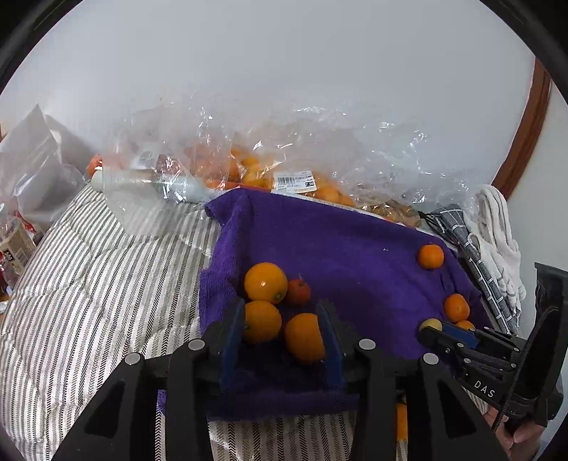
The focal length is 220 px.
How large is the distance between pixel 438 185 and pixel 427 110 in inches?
6.24

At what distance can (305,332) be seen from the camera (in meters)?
0.13

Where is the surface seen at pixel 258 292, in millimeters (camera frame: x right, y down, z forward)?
(-19, 45, 154)

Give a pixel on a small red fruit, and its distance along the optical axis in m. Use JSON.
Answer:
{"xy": [299, 291], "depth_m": 0.171}

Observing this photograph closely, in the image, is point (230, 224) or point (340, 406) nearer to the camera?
point (340, 406)

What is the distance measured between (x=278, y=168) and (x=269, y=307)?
0.22 metres

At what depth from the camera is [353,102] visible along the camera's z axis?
0.32 meters

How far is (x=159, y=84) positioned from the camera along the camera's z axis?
0.26m

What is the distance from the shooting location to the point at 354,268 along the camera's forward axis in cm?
23.4

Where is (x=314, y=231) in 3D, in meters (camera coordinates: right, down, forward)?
(0.035, 0.001, 0.253)

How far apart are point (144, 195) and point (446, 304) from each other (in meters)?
0.40

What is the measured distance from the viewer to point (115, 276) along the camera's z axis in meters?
0.15

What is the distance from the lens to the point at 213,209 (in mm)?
216

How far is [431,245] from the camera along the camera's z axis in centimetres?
26.8

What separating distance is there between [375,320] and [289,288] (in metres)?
0.09

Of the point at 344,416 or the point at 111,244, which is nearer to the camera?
the point at 344,416

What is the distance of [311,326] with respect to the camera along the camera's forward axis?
13.6 cm

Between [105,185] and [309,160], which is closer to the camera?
[105,185]
